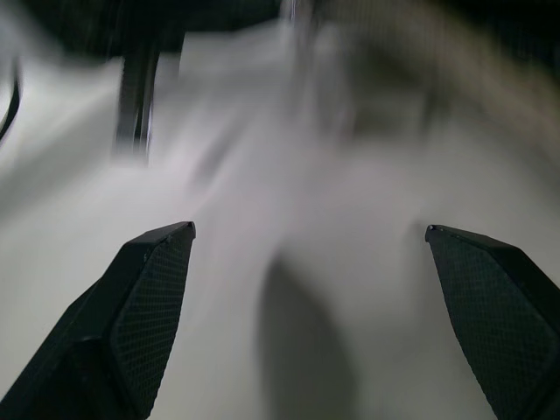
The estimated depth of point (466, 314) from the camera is 3.2 in.
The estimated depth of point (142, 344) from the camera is 2.6 in.
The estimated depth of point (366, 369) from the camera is 3.8 in.
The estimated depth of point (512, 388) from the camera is 2.6 in.
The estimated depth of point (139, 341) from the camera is 2.6 in.
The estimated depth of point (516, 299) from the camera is 2.5 in.
